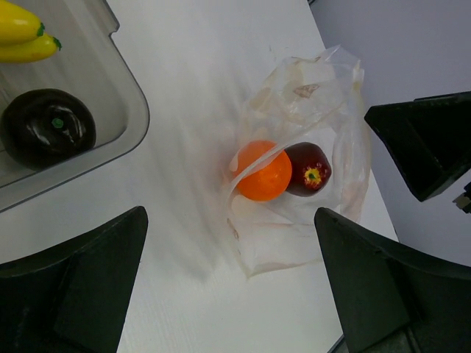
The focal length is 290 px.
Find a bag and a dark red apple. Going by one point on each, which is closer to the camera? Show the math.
Bag: pixel (278, 237), depth ≈ 41.0 cm
Dark red apple: pixel (311, 173), depth ≈ 37.1 cm
Compare the depths: 37.1 < 41.0
Closer to the camera: dark red apple
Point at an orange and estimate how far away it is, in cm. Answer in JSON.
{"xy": [266, 184], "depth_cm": 32.9}
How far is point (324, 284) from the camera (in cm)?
44.5
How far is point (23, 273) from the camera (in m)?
0.07
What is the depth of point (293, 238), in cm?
42.5
